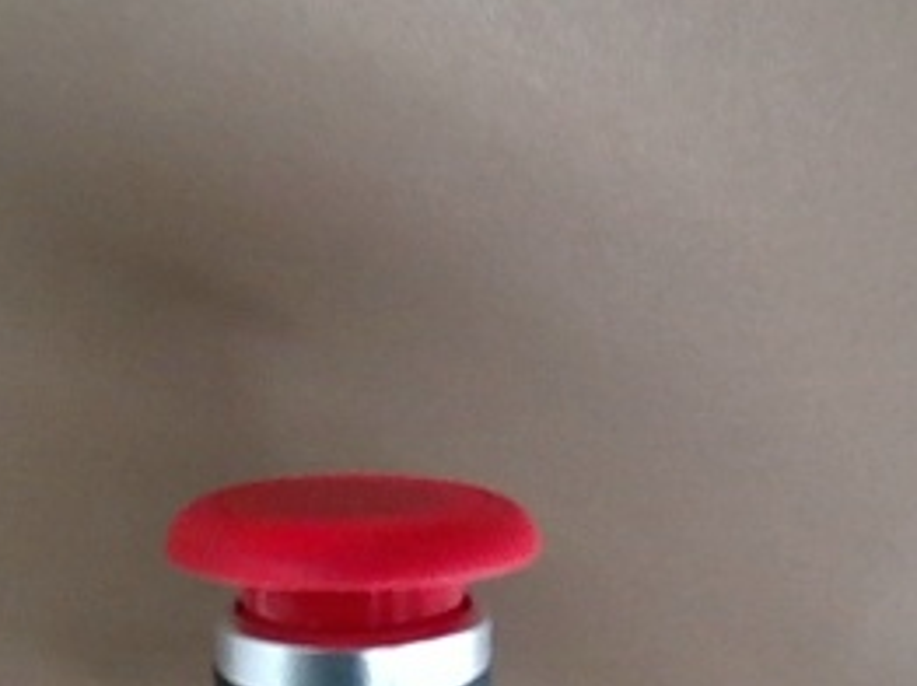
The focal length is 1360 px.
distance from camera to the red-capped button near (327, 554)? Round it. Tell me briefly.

0.13 metres, roughly.

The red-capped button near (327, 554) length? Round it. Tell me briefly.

0.04 metres end to end.

